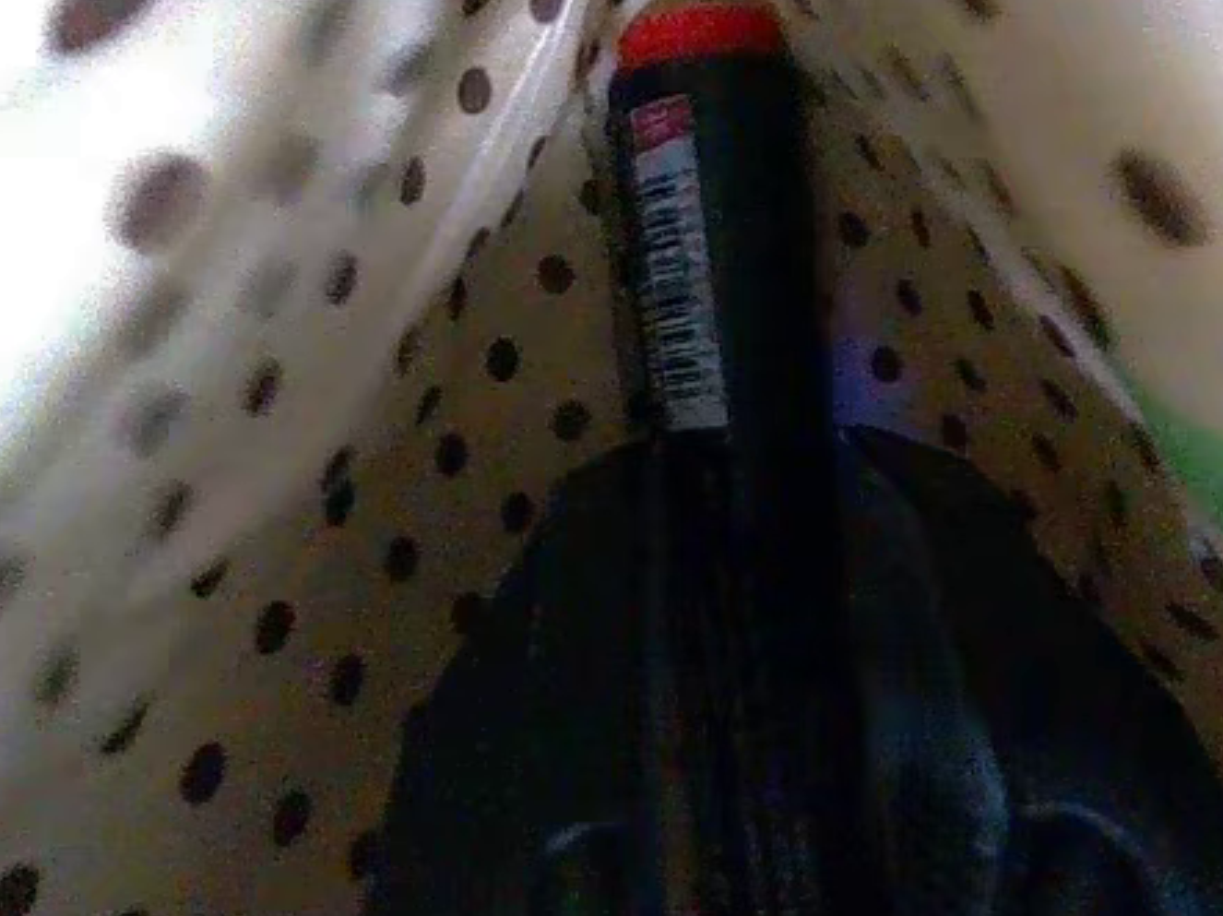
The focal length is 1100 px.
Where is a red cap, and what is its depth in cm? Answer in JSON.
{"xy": [690, 31], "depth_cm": 9.3}
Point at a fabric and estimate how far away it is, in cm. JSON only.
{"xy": [81, 767], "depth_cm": 7.3}
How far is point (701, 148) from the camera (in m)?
0.093
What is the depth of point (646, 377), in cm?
9.9
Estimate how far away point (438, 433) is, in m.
0.105
